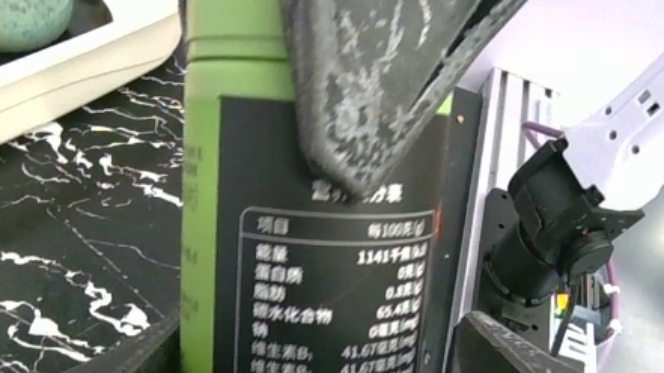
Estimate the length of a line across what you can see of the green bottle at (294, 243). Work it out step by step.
Actual size ≈ 4.5 cm
Edges: (182, 241), (430, 246)
Size in pixels = √((430 - 182)² + (246 - 241)²) = 248 px
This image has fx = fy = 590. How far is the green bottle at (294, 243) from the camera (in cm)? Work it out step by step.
Distance from the camera = focal length × actual size / size in pixels = 590 × 4.5 / 248 = 10.7 cm
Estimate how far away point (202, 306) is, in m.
0.106
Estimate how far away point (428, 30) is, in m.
0.085
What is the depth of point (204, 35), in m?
0.093
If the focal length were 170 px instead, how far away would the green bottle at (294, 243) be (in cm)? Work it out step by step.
Distance from the camera = focal length × actual size / size in pixels = 170 × 4.5 / 248 = 3.1 cm
